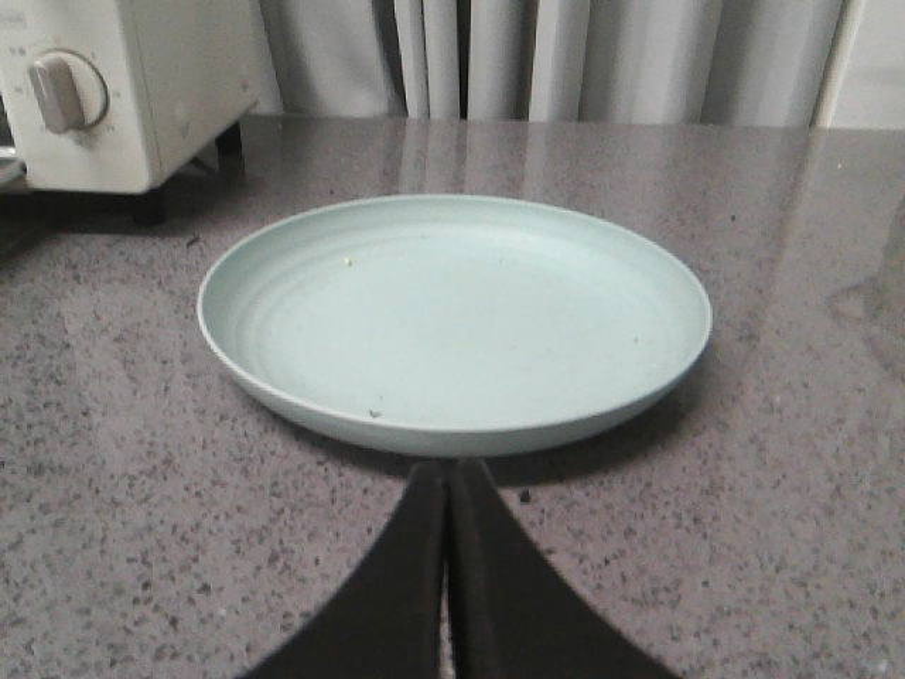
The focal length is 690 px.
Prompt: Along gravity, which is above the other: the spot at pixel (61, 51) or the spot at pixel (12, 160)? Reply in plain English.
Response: It's the spot at pixel (61, 51).

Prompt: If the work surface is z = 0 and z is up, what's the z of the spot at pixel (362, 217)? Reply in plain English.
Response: Its height is 2 cm.

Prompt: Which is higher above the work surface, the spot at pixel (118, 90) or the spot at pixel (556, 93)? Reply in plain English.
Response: It's the spot at pixel (118, 90).

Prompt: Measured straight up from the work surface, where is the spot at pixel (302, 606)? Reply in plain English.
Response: Its height is 0 cm.

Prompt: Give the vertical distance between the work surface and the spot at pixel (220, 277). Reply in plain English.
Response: Its height is 2 cm.

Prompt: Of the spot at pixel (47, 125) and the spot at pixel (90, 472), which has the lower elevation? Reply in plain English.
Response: It's the spot at pixel (90, 472).

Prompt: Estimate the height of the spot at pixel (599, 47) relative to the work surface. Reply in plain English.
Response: Its height is 6 cm.

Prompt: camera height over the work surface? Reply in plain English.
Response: The camera is at 15 cm.

